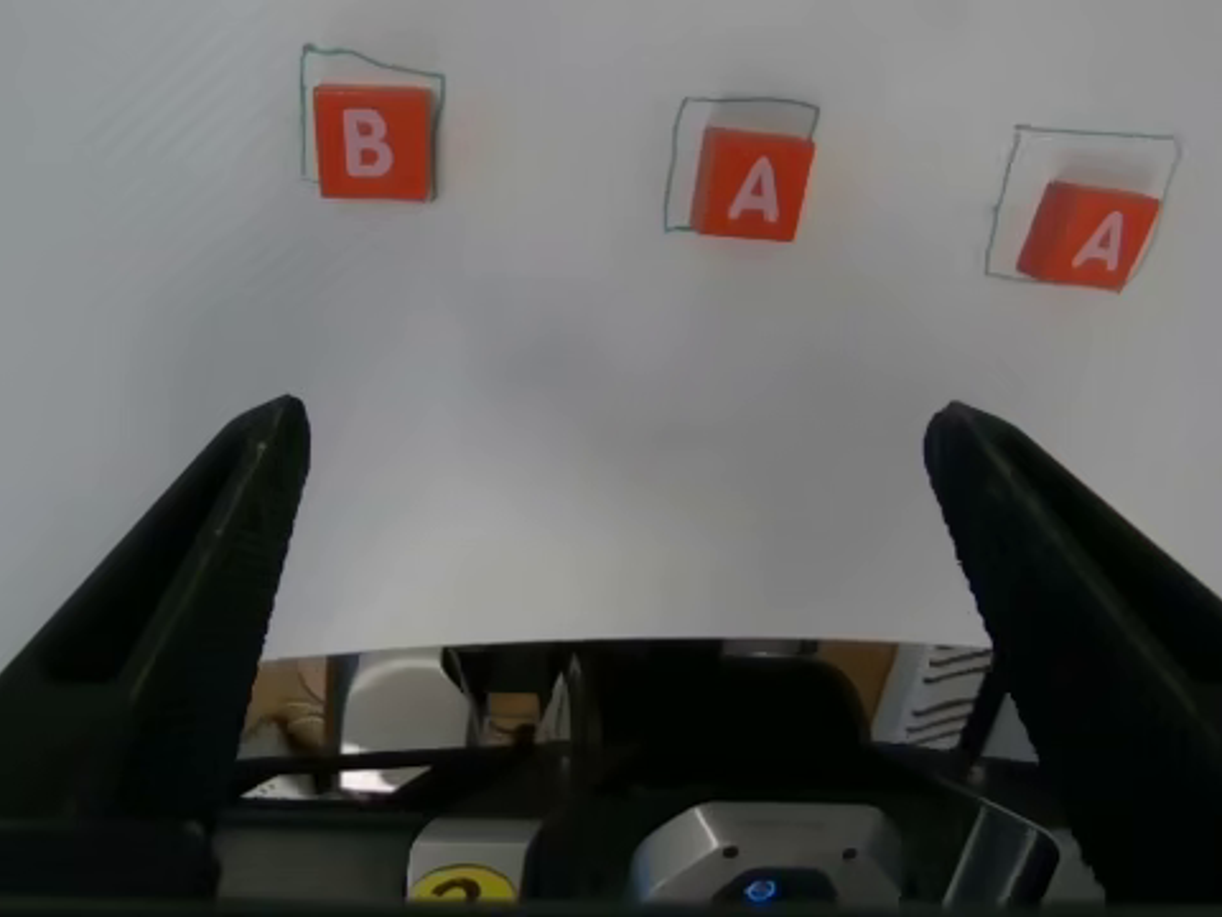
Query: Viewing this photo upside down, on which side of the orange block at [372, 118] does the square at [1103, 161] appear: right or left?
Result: Left
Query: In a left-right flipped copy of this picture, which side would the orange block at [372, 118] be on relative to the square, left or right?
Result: Right
